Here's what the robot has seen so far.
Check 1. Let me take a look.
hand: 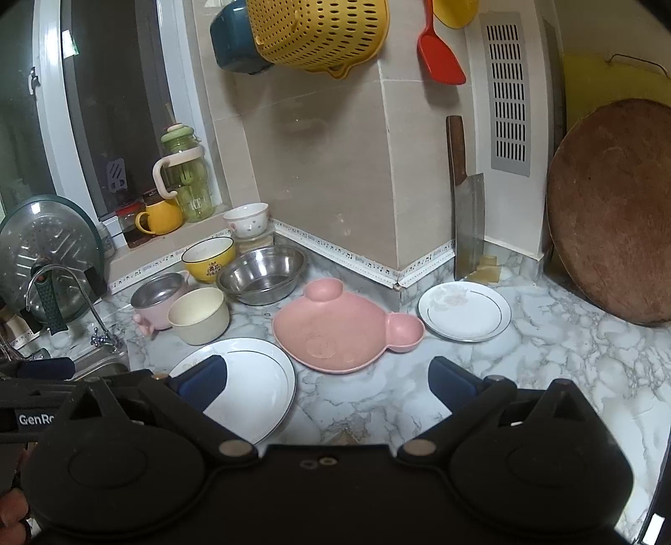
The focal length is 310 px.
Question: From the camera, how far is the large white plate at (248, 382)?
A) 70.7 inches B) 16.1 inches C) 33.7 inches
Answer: B

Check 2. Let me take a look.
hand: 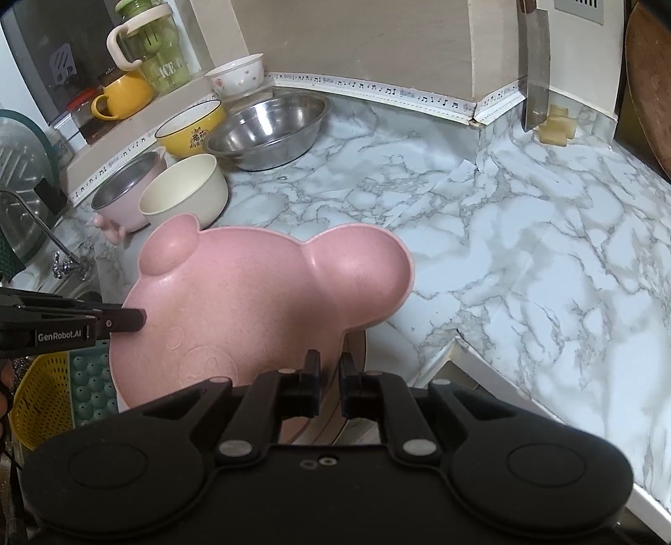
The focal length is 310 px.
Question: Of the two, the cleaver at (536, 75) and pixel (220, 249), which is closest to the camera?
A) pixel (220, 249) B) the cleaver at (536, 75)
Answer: A

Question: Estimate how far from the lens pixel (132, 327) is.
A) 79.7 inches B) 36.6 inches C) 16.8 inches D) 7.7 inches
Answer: D

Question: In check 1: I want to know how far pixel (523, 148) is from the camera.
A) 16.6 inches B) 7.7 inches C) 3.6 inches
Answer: A

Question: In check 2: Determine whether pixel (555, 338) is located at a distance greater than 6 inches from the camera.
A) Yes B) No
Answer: A

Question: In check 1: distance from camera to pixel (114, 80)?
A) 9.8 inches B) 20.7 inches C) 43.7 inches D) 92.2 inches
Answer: B

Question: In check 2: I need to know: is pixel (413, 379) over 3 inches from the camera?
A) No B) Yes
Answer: B

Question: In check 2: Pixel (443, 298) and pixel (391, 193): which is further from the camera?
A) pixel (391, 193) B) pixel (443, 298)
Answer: A

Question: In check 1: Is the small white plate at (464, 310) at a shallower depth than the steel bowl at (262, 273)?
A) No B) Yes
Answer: B

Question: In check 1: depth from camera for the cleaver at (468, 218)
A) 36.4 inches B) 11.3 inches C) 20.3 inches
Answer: C

